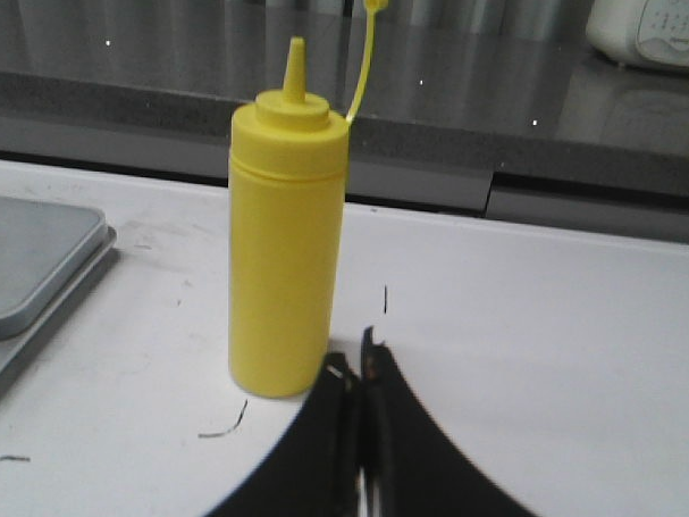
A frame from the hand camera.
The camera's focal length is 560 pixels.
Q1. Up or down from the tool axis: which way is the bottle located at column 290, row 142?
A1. Up.

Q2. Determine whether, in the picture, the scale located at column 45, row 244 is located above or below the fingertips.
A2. Above.

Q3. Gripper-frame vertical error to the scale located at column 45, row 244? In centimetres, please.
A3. 7.2 cm down.

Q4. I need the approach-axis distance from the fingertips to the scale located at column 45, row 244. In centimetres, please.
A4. 27.2 cm.

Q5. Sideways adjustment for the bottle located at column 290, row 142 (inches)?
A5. 1.3 in left.

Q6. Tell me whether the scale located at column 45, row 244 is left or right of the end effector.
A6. Left.

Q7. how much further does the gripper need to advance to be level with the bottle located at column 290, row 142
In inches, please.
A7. 6.6 in.

